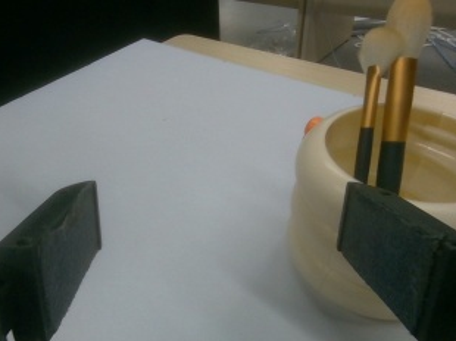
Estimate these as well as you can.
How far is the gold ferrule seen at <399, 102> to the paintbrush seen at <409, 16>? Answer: distance from the gold ferrule seen at <399, 102> to the paintbrush seen at <409, 16> is roughly 0.043 metres
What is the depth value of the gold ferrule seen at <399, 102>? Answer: The gold ferrule seen at <399, 102> is at a depth of 0.175 metres.
